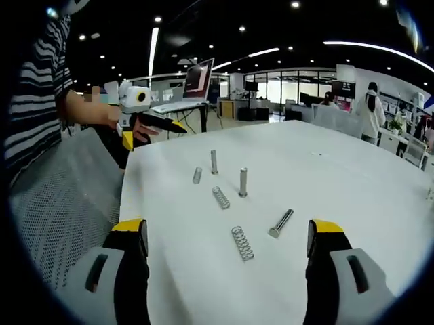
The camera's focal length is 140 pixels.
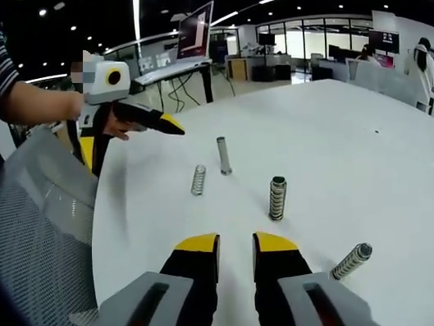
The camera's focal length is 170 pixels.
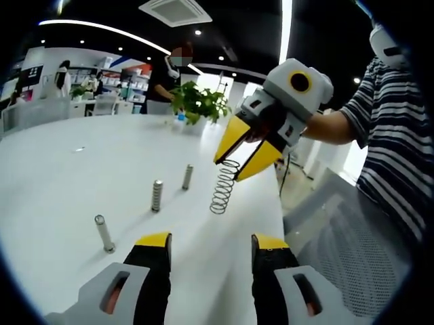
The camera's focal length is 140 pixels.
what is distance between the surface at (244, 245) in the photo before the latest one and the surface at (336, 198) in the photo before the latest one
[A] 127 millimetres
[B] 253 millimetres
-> A
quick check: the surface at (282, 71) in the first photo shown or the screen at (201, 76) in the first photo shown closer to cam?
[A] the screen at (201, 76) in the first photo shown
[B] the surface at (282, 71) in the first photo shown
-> A
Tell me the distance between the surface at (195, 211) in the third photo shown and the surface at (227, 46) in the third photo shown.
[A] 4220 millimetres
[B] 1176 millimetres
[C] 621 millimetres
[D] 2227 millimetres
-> A
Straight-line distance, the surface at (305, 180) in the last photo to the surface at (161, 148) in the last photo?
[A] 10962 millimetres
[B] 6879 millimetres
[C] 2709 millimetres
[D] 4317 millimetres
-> D
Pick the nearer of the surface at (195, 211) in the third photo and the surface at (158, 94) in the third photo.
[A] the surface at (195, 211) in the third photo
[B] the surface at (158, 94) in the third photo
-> A
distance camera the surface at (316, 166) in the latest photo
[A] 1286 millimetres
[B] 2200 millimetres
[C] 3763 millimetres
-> C
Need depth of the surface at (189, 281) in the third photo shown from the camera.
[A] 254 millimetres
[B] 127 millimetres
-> B
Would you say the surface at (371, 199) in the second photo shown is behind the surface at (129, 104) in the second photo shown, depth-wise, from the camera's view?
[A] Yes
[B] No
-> B
